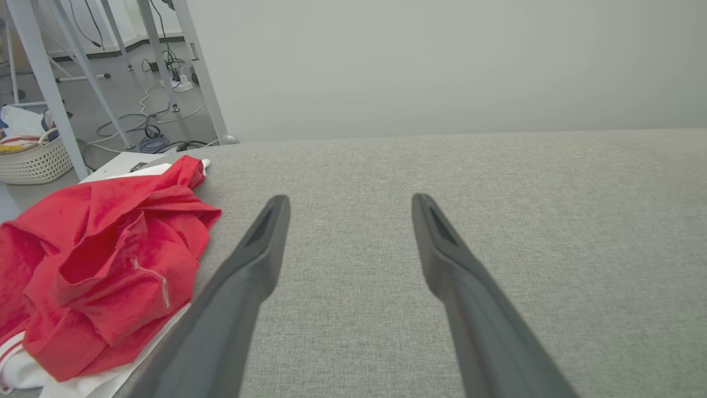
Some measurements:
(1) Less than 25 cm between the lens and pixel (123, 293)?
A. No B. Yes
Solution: B
